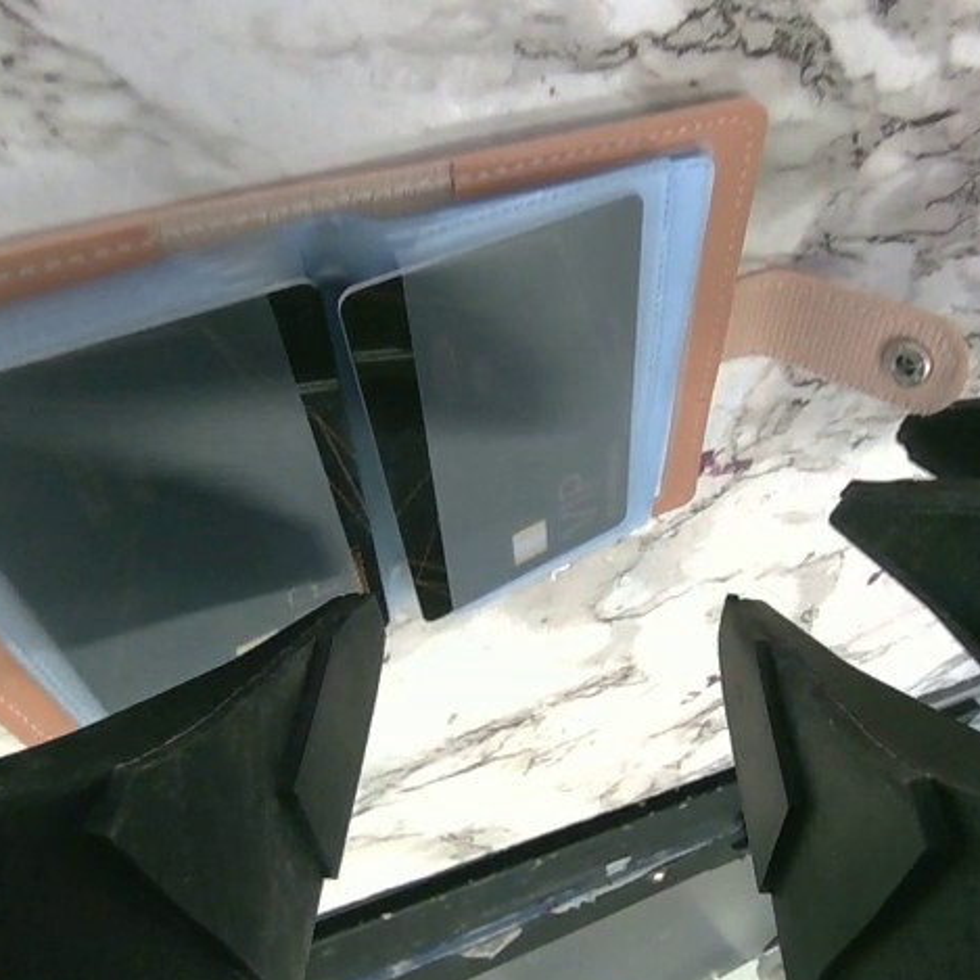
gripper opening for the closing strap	0.021m
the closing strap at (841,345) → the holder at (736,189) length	0.044m
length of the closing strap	0.050m
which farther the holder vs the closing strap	The closing strap
